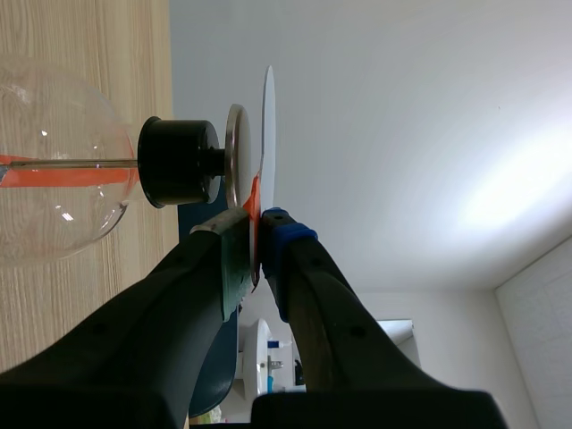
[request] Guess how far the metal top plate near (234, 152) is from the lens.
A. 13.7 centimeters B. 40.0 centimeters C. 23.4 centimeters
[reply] A.
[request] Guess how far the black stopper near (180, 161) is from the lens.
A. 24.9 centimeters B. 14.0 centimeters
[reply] B.
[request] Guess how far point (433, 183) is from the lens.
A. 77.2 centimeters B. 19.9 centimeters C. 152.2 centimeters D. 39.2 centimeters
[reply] C.
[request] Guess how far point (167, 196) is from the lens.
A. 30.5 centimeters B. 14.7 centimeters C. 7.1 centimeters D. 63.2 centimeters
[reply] B.
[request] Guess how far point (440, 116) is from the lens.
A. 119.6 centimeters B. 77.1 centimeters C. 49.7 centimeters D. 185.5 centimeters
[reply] A.
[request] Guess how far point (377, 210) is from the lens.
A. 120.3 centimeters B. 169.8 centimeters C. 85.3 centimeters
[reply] B.
